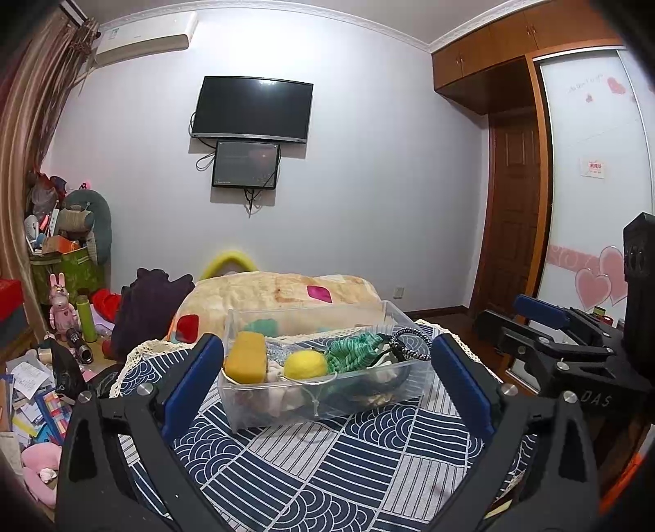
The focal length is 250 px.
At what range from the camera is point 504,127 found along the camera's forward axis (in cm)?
163.8

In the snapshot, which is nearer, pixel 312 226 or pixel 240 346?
pixel 240 346

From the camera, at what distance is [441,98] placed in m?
1.686

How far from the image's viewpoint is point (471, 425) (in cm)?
6.4

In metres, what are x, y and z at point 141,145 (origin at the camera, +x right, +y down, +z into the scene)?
(-1.201, -0.766, 1.153)

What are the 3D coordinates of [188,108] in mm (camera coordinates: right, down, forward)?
(-887, -999, 1194)

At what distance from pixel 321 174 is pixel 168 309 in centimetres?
125.3

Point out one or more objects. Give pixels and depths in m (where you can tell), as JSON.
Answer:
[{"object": "yellow ball", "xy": [305, 366], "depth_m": 0.244}, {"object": "clear plastic bin", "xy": [327, 405]}, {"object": "beige blanket", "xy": [278, 292], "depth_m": 0.808}, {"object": "black-and-white cord", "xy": [405, 348]}, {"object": "blue patterned cloth", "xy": [327, 466], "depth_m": 0.186}, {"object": "TV", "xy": [251, 108], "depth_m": 1.274}]

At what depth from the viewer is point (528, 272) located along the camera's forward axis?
1539 mm

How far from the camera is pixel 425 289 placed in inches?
81.65

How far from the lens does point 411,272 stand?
6.481 feet

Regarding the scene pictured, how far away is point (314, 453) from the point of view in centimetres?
20.1

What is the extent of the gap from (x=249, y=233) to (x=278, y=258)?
0.258m

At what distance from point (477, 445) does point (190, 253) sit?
5.422 feet

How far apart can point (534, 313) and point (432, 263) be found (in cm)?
200.1

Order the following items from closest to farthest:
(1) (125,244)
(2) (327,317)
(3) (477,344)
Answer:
(2) (327,317)
(1) (125,244)
(3) (477,344)

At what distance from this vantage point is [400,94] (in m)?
1.577

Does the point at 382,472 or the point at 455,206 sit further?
the point at 455,206
